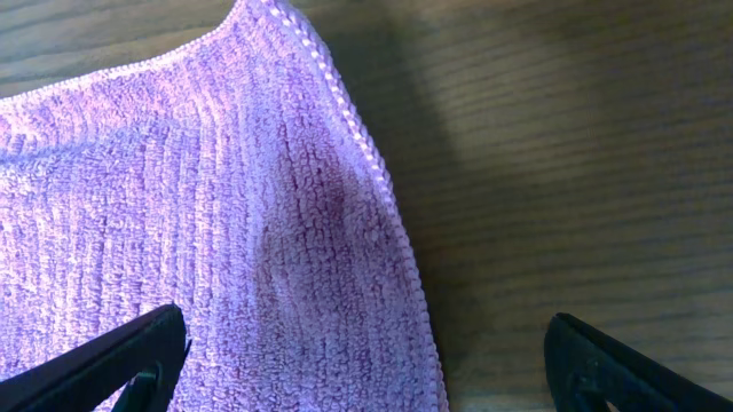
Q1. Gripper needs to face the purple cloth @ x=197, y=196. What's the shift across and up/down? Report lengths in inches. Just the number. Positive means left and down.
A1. (2.4, -0.7)

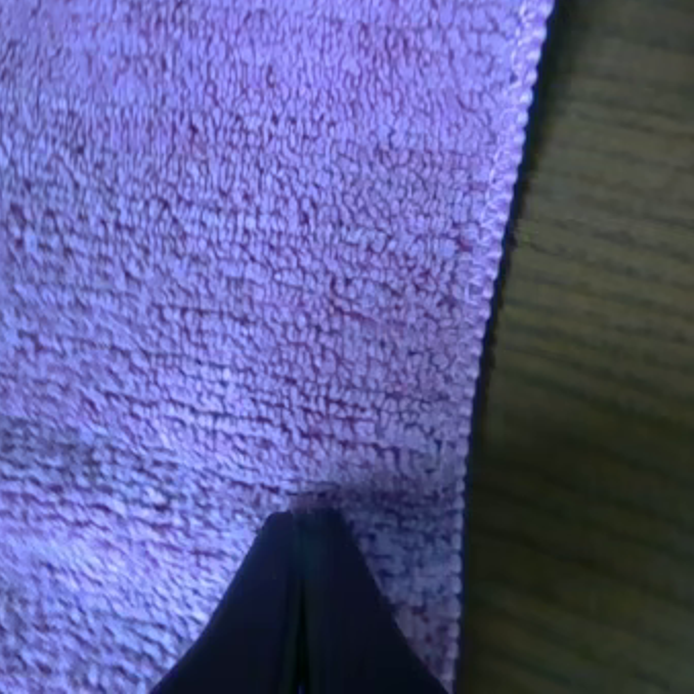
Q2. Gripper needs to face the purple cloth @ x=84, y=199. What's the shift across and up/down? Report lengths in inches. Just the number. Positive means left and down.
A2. (1.3, -1.8)

